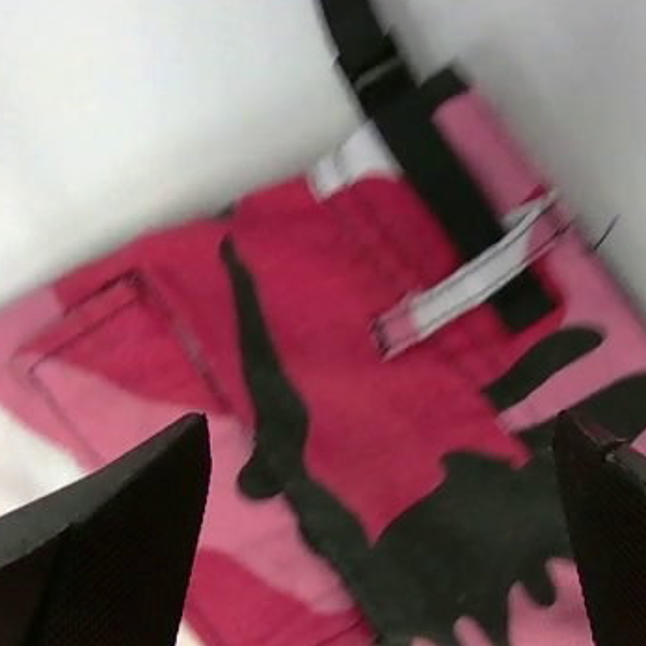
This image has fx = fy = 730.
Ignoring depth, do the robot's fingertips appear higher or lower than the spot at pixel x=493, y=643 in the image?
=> Higher
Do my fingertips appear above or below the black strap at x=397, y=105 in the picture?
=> Below
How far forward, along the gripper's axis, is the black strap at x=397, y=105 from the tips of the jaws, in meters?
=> Roughly 0.076m
